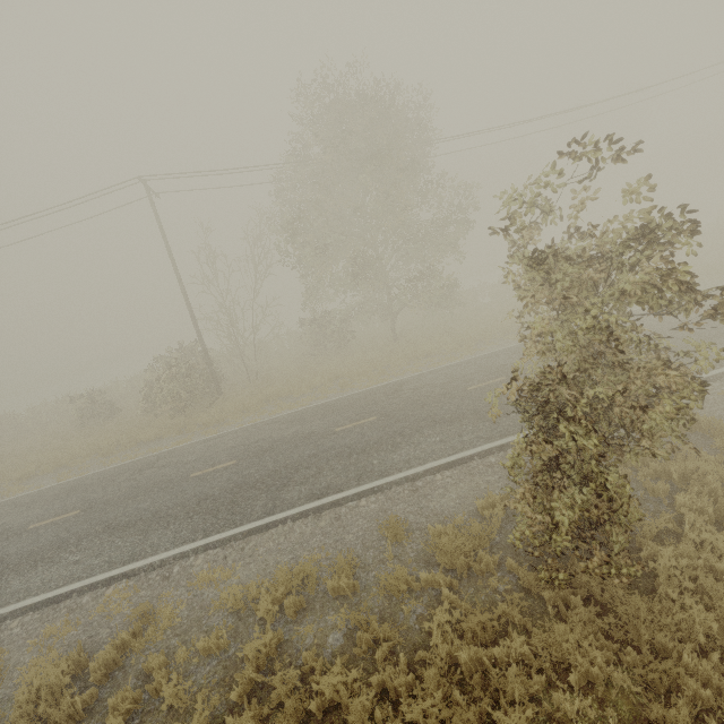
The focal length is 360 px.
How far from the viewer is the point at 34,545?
33.5 feet

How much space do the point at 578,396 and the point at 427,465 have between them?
520cm

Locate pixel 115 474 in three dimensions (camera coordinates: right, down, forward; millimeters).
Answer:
(-9399, 4300, 13828)

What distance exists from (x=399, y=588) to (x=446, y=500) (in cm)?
252

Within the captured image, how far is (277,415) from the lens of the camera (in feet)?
52.0

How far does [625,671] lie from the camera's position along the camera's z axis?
182 inches

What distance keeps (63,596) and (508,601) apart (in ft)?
31.0

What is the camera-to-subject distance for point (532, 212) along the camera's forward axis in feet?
17.1

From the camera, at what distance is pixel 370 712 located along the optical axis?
15.8ft

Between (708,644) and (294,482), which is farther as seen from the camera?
(294,482)

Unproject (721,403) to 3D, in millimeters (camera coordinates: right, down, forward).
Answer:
(9054, 1041, 9125)

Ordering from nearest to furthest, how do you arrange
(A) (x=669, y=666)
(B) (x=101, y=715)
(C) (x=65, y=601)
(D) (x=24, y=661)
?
1. (A) (x=669, y=666)
2. (B) (x=101, y=715)
3. (D) (x=24, y=661)
4. (C) (x=65, y=601)

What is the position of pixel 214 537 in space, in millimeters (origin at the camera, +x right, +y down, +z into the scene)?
(-3562, 4244, 8734)

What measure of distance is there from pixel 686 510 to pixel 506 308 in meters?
19.2

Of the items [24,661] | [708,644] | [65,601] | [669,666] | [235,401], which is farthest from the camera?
[235,401]

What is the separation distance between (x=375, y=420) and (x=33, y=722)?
9.57 metres

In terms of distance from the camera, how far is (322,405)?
15.6 metres

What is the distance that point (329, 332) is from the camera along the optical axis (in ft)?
75.8

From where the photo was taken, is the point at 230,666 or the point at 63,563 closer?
the point at 230,666

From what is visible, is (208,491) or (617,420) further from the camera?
(208,491)

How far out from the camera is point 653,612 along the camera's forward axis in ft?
16.5
